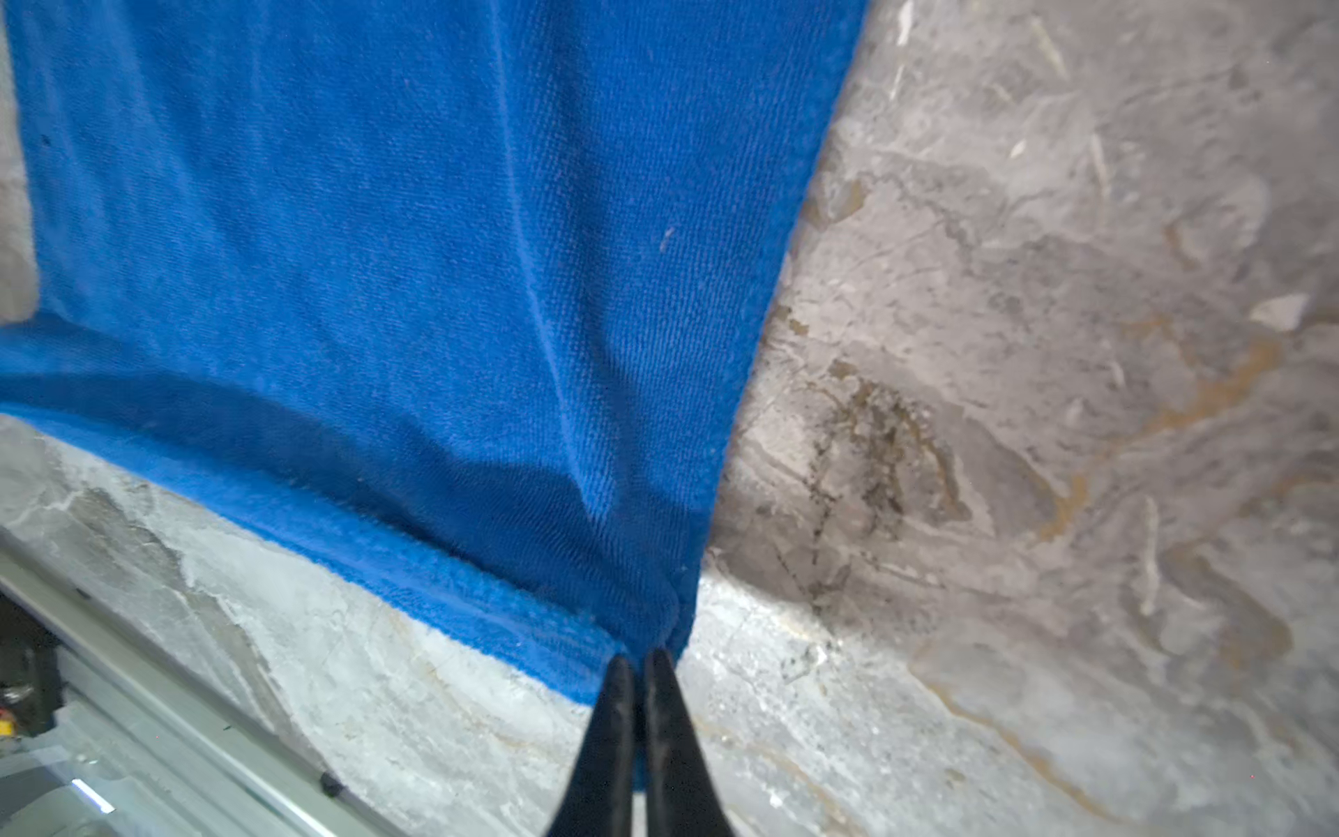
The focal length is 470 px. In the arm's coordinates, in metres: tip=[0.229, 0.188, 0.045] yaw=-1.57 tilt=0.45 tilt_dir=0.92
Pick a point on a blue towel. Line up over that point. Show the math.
Blue towel: at (411, 234)
Where the gripper would land: (671, 603)
Error right in the picture ≈ -0.065 m
Error up in the picture ≈ 0.085 m
Picture right, in the arm's axes = (cos(yaw), sin(yaw)) = (cos(-1.57), sin(-1.57)) = (0.001, -1.000)
Picture up, in the arm's axes = (-sin(yaw), cos(yaw)) = (1.000, 0.001)
Move = error right * picture right + error up * picture up = -0.065 * (0.001, -1.000) + 0.085 * (1.000, 0.001) = (0.085, 0.065) m
Goal = tip + move = (0.229, 0.188) + (0.085, 0.065) = (0.314, 0.253) m
Length of the move = sqrt(0.085^2 + 0.065^2) = 0.107 m
Lined up before moving (within 0.02 m)? 0.107 >= 0.02, so no
